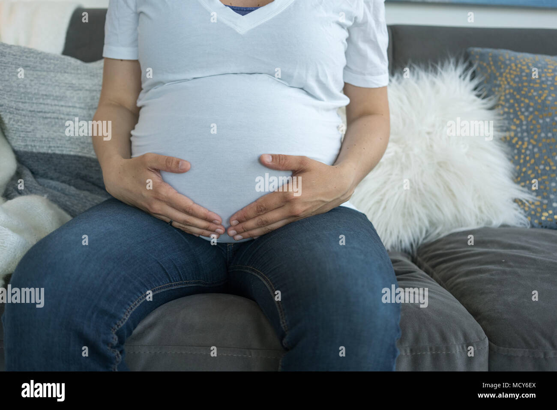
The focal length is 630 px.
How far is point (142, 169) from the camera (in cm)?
101.5
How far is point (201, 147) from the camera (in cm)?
101.4
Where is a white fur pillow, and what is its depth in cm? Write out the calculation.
Location: (439, 163)
Edges: (430, 240), (450, 61)
Size in the image = sqrt((450 - 430)^2 + (240 - 61)^2) = 180 px
Real size ≈ 40.0 cm
Distance from the camera = focal length * real size / size in the image = 630 * 40.0 / 180 = 140.0 cm
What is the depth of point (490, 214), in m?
1.402
